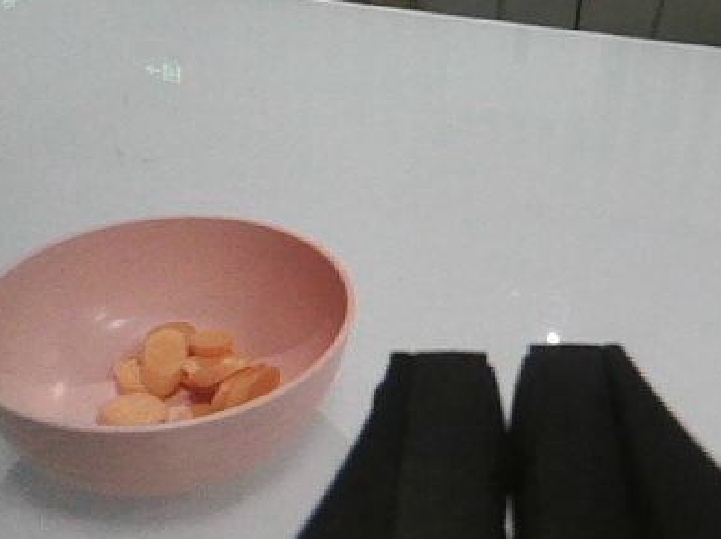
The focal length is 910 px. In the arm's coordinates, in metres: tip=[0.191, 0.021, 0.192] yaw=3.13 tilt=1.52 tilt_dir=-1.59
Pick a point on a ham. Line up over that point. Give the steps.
Ham: pixel (186, 373)
Where the gripper would land: (509, 417)
Error right in the picture ≈ -0.115 m
Error up in the picture ≈ 0.205 m
Picture right, in the arm's axes = (cos(yaw), sin(yaw)) = (cos(3.13), sin(3.13)) = (-1.000, 0.012)
Picture up, in the arm's axes = (-sin(yaw), cos(yaw)) = (-0.012, -1.000)
Move = error right × picture right + error up × picture up = -0.115 × (-1.000, 0.012) + 0.205 × (-0.012, -1.000) = (0.113, -0.206) m
Goal = tip + move = (0.191, 0.021) + (0.113, -0.206) = (0.304, -0.185) m
Distance to move = √(0.113² + (-0.206)²) = 0.235 m
Already lined up (within 0.02 m)? 0.235 ≥ 0.02, so no
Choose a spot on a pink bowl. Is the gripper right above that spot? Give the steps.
Pink bowl: pixel (162, 460)
Where the gripper would land: (509, 417)
Error right in the picture ≈ -0.099 m
Error up in the picture ≈ 0.131 m, ignoring height (the point only appears below the landing spot because of the viewpoint)
Picture right, in the arm's axes = (cos(yaw), sin(yaw)) = (cos(3.13), sin(3.13)) = (-1.000, 0.012)
Picture up, in the arm's axes = (-sin(yaw), cos(yaw)) = (-0.012, -1.000)
Move = error right × picture right + error up × picture up = -0.099 × (-1.000, 0.012) + 0.131 × (-0.012, -1.000) = (0.097, -0.132) m
Goal = tip + move = (0.191, 0.021) + (0.097, -0.132) = (0.288, -0.111) m
Distance to move = √(0.097² + (-0.132)²) = 0.164 m
Lined up (within 0.02 m)? 0.164 ≥ 0.02, so no
